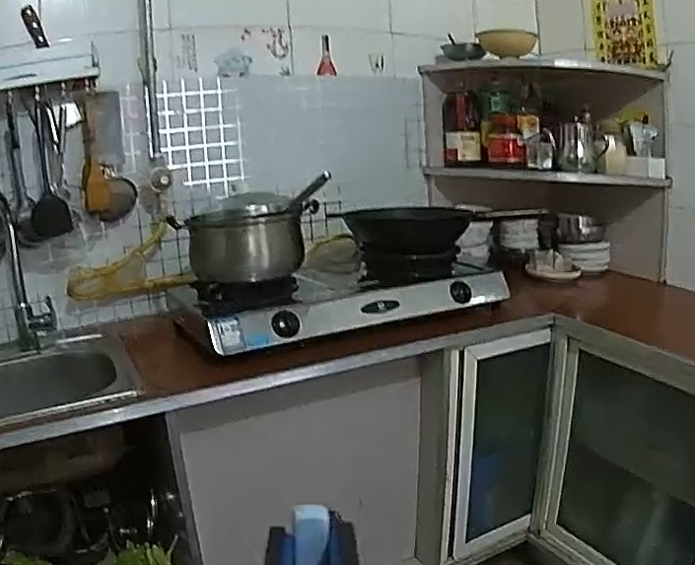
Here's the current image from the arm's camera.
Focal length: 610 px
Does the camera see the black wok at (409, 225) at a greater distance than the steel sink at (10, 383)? Yes
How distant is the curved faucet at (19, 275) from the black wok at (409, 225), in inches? Just about 35.0in.
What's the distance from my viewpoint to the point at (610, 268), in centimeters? Roughly 187.8cm.
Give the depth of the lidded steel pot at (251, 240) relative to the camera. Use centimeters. The depth is 120.3cm.
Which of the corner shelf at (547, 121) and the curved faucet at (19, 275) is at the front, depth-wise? The curved faucet is closest.
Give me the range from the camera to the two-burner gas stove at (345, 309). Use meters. Around 1.206m.
